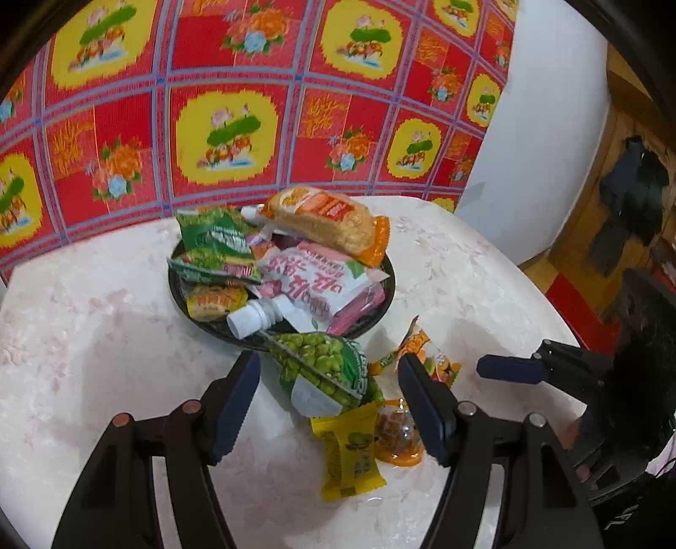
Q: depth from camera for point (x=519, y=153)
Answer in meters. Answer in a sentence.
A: The distance between the lens and point (x=519, y=153) is 0.512 meters.
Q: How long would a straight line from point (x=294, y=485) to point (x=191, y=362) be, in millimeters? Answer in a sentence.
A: A string stretched from point (x=294, y=485) to point (x=191, y=362) would measure 92 millimeters.
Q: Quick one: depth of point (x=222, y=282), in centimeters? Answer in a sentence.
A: From where the picture was taken, point (x=222, y=282) is about 14.4 centimeters away.
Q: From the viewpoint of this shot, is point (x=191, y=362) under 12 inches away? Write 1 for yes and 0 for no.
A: 1
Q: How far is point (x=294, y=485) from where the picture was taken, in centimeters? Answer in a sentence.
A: The distance from the camera to point (x=294, y=485) is 9.9 centimeters.
